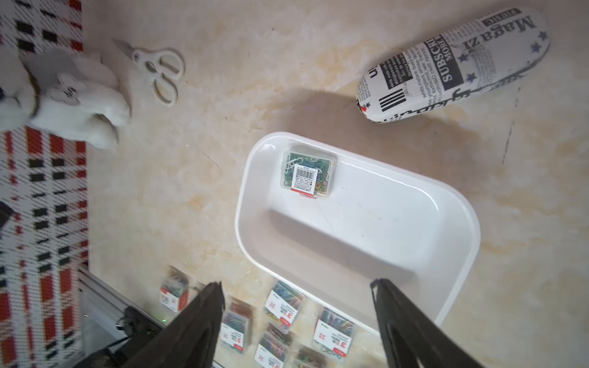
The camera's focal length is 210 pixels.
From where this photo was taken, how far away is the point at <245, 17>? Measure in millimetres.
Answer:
about 307mm
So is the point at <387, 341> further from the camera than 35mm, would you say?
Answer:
yes
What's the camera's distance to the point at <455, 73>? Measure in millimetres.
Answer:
about 195mm
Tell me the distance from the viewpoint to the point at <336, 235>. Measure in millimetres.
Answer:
about 292mm
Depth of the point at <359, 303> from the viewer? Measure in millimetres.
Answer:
about 240mm
